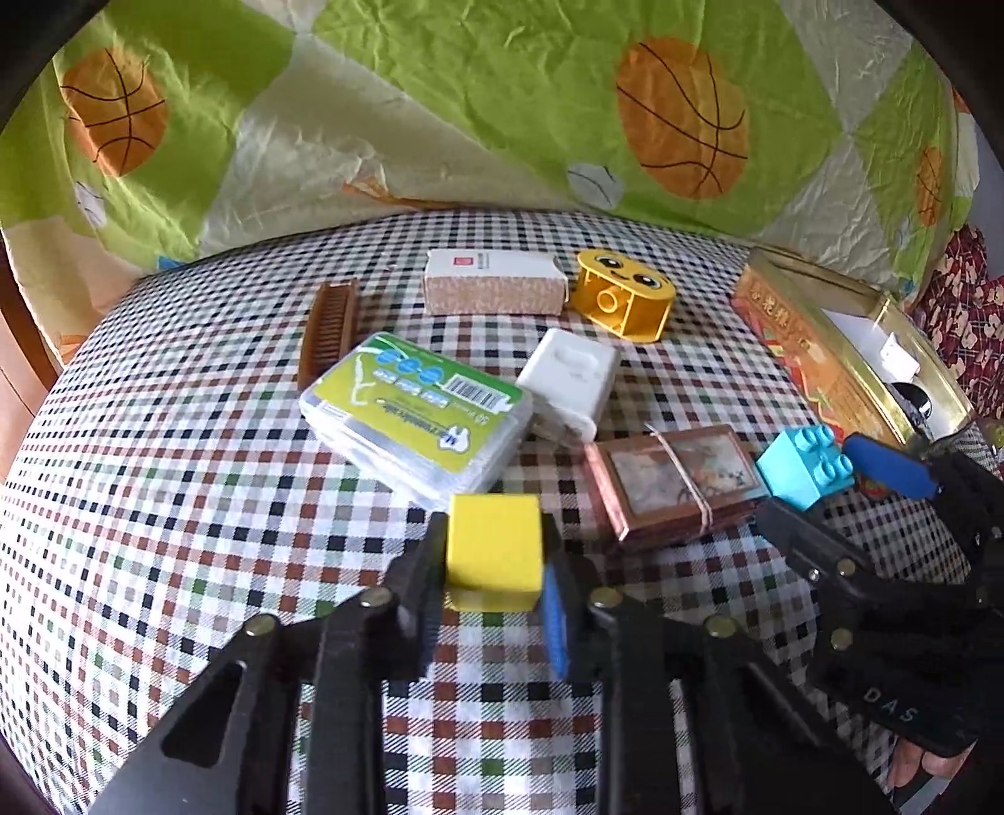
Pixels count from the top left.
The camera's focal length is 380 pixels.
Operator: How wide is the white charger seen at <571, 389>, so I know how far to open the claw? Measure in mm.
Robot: 36 millimetres.
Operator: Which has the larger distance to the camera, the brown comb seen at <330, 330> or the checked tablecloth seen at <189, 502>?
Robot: The brown comb.
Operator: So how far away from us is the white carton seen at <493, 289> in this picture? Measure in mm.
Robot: 198 millimetres.
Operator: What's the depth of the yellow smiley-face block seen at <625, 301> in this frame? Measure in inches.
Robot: 7.7 inches.
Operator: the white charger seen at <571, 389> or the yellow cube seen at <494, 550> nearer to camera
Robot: The yellow cube.
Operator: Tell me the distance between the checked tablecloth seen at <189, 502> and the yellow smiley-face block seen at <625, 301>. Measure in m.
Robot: 0.240 metres.
